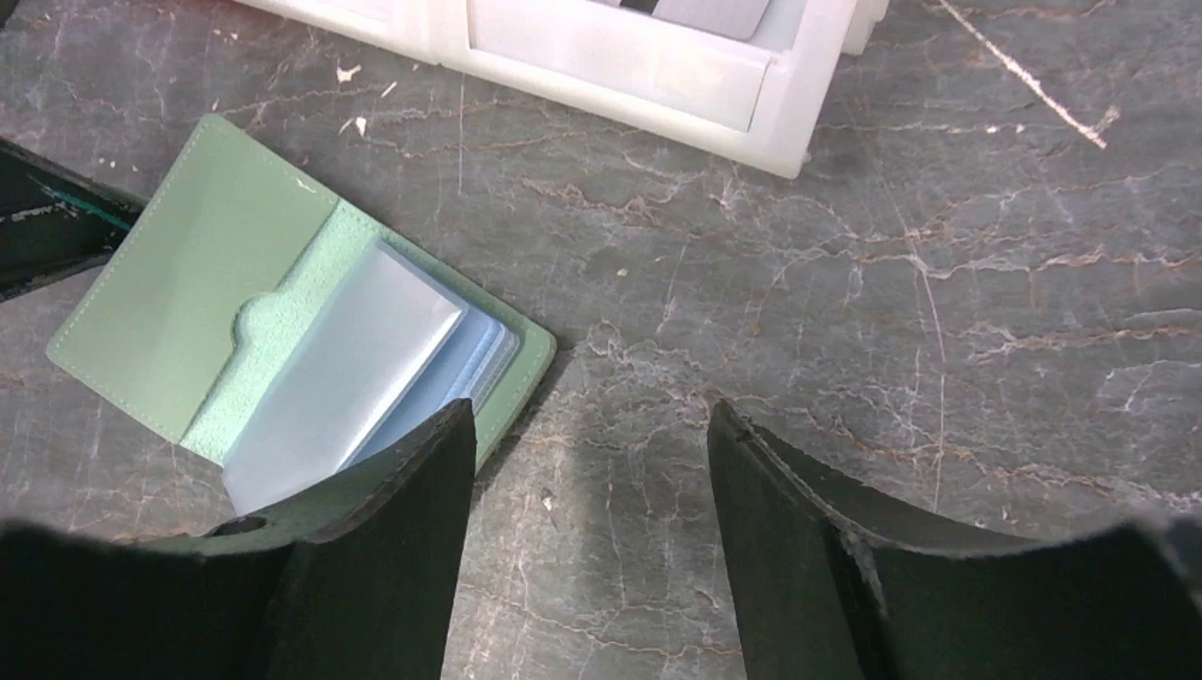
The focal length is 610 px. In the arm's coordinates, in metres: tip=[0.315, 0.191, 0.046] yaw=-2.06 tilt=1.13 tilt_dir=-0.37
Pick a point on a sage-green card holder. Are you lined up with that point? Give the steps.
Sage-green card holder: pixel (186, 326)
Where the gripper would land if it went straight down: (623, 424)
Offset right in the image ≈ -0.153 m
Offset up in the image ≈ 0.036 m
Image right, in the arm's axes = (cos(yaw), sin(yaw)) = (cos(-2.06), sin(-2.06)) = (-0.470, -0.883)
Image up, in the arm's axes = (-sin(yaw), cos(yaw)) = (0.883, -0.470)
Move = offset right × image right + offset up × image up = -0.153 × (-0.470, -0.883) + 0.036 × (0.883, -0.470) = (0.104, 0.118) m
Target = tip + move = (0.315, 0.191) + (0.104, 0.118) = (0.419, 0.309) m
Distance to move = √(0.104² + 0.118²) = 0.157 m
Lined up (within 0.02 m)? 0.157 ≥ 0.02, so no
